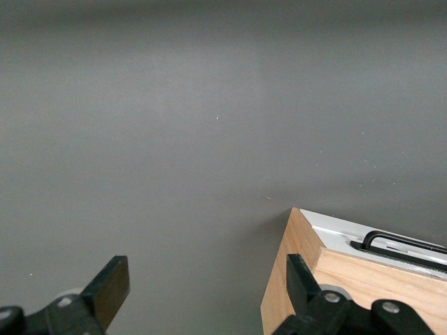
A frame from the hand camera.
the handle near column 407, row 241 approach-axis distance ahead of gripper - 26.5 cm.
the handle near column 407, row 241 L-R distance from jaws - 30.3 cm to the right.
